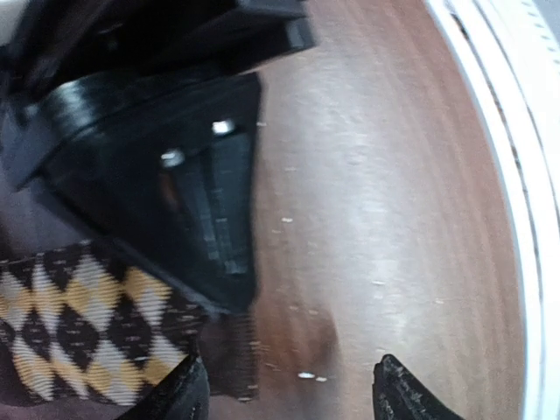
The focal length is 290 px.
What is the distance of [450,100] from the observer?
130 millimetres

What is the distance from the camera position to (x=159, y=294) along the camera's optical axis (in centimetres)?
10.6

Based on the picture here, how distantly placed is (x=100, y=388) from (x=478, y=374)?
7.59 inches

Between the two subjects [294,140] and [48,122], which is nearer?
[48,122]

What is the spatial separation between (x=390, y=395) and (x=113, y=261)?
0.117 m

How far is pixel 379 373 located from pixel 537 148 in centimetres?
16.1

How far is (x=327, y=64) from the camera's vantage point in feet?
0.416

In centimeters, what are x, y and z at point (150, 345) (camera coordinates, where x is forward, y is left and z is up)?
(10.6, 5.7, -5.3)

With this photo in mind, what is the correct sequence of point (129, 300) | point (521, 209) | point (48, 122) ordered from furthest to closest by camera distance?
point (521, 209) → point (129, 300) → point (48, 122)

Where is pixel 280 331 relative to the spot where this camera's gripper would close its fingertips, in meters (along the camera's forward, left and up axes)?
(0.024, 0.004, 0.006)

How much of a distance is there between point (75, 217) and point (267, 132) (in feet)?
0.275

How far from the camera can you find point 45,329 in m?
0.103

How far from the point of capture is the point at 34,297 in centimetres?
10.4

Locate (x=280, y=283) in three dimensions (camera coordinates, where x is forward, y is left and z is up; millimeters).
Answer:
(119, 3, -26)

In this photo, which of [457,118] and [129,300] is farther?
[457,118]

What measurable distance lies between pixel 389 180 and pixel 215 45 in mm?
93

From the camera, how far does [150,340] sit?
0.348 feet

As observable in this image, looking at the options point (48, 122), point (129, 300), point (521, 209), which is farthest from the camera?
point (521, 209)

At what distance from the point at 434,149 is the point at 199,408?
0.486 feet

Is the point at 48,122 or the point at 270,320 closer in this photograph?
the point at 48,122

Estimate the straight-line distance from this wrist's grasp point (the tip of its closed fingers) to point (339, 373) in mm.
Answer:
36

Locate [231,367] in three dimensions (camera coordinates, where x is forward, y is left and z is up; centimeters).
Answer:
(11.1, 2.3, -6.2)

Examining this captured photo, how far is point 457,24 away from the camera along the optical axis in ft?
0.443

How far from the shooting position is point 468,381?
0.121m

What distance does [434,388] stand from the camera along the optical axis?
120 mm

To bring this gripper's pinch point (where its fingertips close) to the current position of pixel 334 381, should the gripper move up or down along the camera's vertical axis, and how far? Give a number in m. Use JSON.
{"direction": "down", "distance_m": 0.020}

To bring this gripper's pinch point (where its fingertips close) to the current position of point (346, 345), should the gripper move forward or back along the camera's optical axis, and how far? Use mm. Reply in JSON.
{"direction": "forward", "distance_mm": 25}
